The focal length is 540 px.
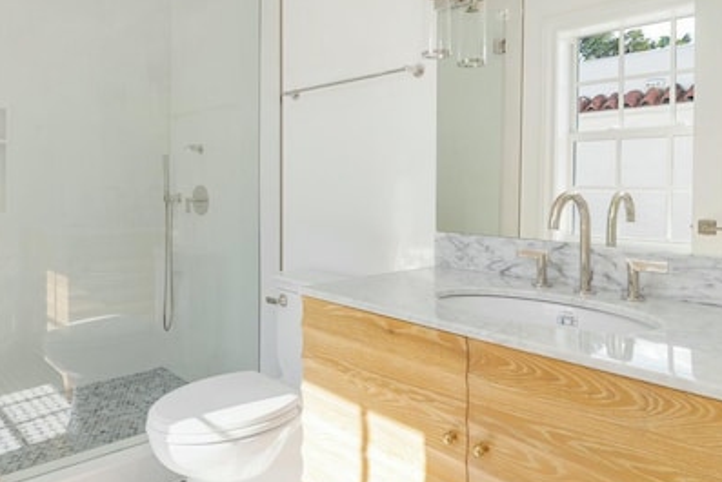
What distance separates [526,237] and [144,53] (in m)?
1.76

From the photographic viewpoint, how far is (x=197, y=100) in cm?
234

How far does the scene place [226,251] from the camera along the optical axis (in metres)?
2.46

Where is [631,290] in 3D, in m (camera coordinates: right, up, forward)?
(0.59, -0.10, 1.33)

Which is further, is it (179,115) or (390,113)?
(179,115)

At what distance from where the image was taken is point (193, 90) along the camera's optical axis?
2340 millimetres

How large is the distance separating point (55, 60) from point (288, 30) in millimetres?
1002

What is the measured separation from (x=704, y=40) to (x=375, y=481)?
1199 mm

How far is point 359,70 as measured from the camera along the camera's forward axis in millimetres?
1928

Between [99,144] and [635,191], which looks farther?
[99,144]

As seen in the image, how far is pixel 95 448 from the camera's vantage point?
1.92 m

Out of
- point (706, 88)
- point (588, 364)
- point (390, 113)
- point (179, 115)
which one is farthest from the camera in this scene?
point (179, 115)

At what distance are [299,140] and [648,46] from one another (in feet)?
4.15

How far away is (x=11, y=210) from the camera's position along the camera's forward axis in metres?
2.00

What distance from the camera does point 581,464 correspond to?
0.94 metres

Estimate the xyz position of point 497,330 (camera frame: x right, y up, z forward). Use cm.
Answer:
(24, -15, 104)

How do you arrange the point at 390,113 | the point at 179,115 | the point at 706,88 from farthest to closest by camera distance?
the point at 179,115, the point at 390,113, the point at 706,88

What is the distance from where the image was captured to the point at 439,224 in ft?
5.67

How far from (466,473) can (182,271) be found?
1.72m

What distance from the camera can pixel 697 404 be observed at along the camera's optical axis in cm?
83

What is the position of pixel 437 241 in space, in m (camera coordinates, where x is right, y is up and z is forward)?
(0.22, 0.01, 1.74)

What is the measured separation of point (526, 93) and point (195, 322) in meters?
1.73

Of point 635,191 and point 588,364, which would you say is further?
point 635,191
